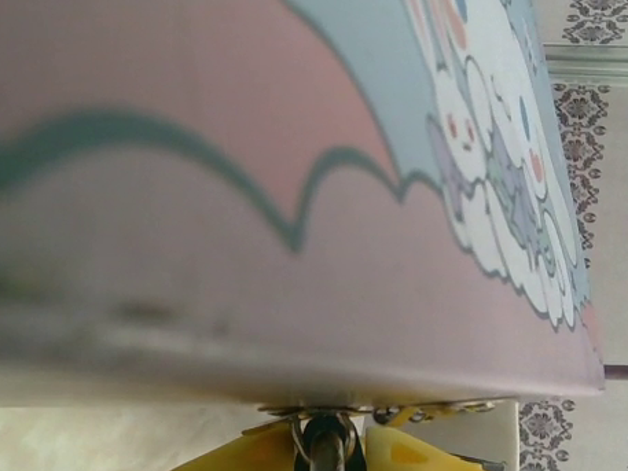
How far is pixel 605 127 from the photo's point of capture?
2.321 ft

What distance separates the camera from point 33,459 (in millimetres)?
150

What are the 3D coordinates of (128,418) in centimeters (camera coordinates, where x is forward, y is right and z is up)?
(19.1, -6.6, -6.5)

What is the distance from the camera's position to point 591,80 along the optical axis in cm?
72.4

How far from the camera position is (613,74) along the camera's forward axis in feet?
2.33

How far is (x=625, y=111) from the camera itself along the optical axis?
705mm

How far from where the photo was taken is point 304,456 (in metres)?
0.07

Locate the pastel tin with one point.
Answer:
[172,203]

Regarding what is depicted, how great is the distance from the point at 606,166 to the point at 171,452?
0.67 metres

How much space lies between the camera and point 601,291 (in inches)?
25.84

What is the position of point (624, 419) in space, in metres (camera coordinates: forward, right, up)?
(0.612, 0.366, -0.217)

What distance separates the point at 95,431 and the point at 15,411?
3.7 cm

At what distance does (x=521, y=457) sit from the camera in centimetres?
63.2
